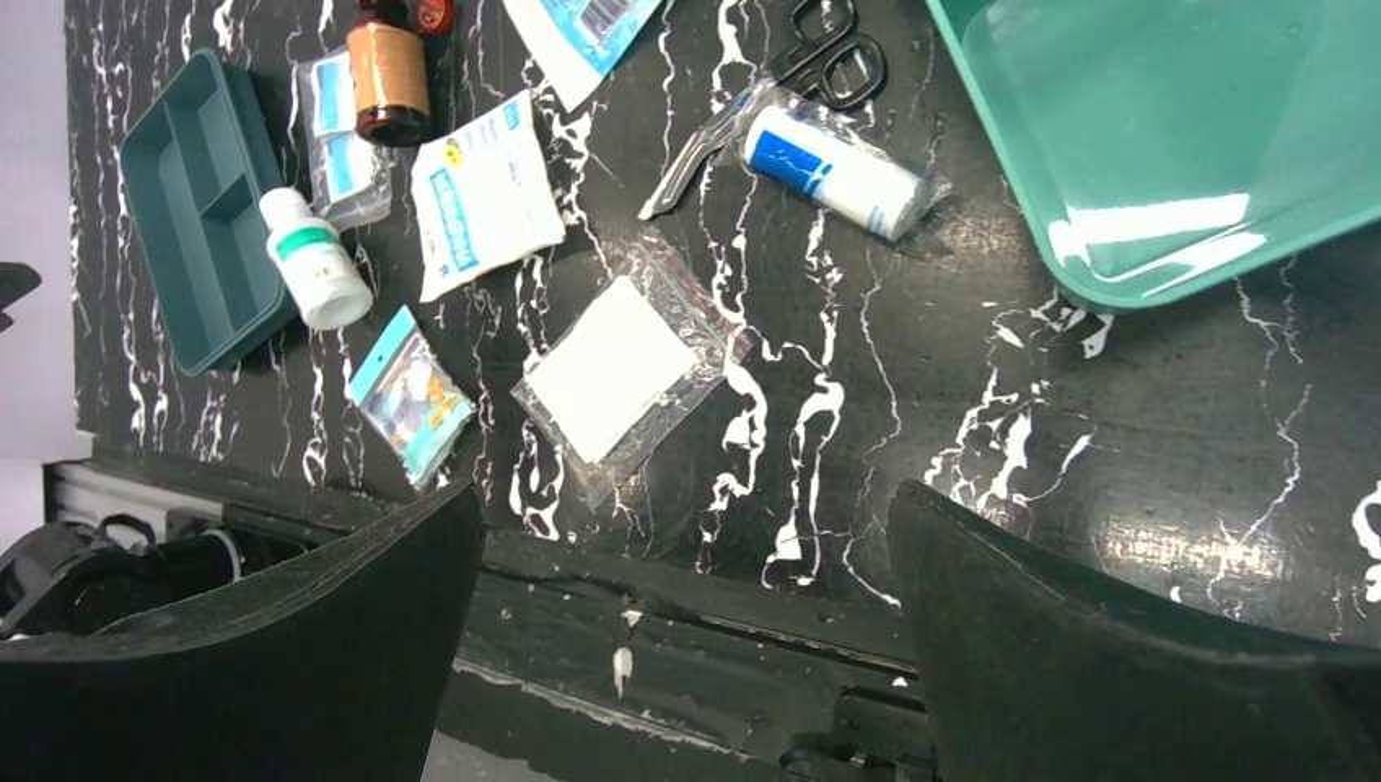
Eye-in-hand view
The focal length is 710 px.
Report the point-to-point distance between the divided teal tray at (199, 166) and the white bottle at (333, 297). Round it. My estimate is 23 centimeters.
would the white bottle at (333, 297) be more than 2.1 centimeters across yes
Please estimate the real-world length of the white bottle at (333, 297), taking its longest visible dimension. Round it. 11 centimeters.
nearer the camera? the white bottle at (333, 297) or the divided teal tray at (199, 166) The white bottle is closer.
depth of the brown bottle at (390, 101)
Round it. 42 centimeters.
